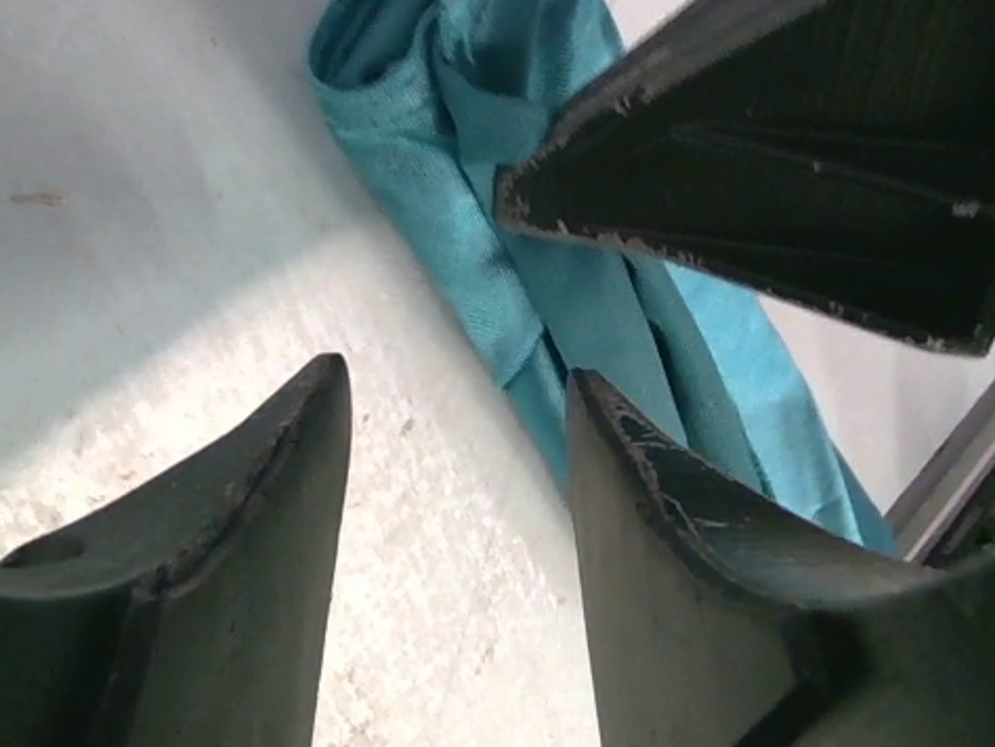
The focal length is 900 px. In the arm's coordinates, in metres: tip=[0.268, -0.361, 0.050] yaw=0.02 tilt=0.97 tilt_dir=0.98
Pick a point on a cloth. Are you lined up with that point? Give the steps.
Cloth: at (467, 34)
Going straight down, the gripper lands at: (322, 347)
Error right in the image ≈ 0.021 m
Error up in the image ≈ 0.061 m
Image right, in the arm's axes = (cos(yaw), sin(yaw)) = (cos(0.02), sin(0.02)) = (1.000, 0.020)
Image up, in the arm's axes = (-sin(yaw), cos(yaw)) = (-0.020, 1.000)
Move = error right × image right + error up × image up = 0.021 × (1.000, 0.020) + 0.061 × (-0.020, 1.000) = (0.020, 0.061) m
Target = tip + move = (0.268, -0.361) + (0.020, 0.061) = (0.288, -0.300) m
Length of the move = √(0.020² + 0.061²) = 0.064 m
Lined up (within 0.02 m)? 0.064 ≥ 0.02, so no
